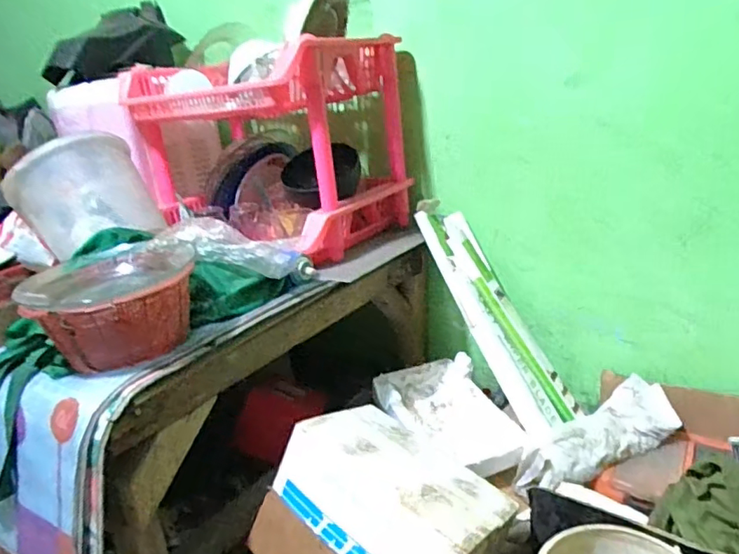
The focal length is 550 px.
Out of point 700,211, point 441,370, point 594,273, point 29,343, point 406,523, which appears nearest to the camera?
point 406,523

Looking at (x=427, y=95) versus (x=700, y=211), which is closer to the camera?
(x=700, y=211)

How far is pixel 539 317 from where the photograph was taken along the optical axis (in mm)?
1070

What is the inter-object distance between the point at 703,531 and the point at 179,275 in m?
0.716

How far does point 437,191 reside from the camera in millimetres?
1080

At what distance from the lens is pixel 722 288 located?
878mm

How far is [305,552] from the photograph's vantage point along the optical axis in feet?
2.258

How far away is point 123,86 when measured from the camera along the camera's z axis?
101.7 centimetres

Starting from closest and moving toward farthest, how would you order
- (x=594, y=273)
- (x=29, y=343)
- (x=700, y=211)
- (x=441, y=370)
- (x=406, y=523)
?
(x=406, y=523) → (x=29, y=343) → (x=700, y=211) → (x=594, y=273) → (x=441, y=370)

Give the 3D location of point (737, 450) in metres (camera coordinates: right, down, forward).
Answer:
(0.473, 0.223, 0.714)

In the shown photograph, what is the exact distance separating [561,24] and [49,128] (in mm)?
1012

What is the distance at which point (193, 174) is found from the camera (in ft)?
4.008

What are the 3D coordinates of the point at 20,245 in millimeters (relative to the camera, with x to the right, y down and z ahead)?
(-530, -47, 843)

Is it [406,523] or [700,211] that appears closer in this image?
[406,523]

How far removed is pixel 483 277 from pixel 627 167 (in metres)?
0.295

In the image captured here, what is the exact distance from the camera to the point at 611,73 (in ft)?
2.890

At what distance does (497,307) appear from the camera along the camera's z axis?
0.989 m

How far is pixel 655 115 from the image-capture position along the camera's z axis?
868mm

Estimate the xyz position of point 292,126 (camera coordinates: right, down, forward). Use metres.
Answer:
(-0.165, -0.321, 1.183)

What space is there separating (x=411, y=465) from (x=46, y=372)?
468 millimetres

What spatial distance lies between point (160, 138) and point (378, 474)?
787mm

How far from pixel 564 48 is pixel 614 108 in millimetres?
127

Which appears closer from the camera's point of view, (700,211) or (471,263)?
(700,211)
